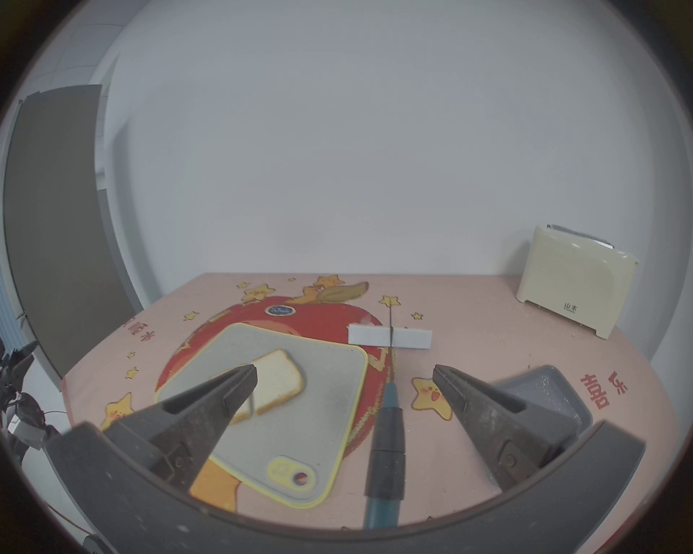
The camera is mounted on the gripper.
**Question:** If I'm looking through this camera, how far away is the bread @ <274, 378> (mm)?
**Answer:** About 208 millimetres

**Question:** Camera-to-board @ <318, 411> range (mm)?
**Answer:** About 171 millimetres

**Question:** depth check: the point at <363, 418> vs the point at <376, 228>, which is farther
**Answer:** The point at <376, 228>

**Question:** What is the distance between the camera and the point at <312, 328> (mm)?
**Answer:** About 303 millimetres

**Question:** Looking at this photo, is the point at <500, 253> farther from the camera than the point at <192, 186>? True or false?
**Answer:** False

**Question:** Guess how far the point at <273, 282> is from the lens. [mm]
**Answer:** About 478 millimetres

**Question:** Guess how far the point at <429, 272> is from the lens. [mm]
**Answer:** About 455 millimetres

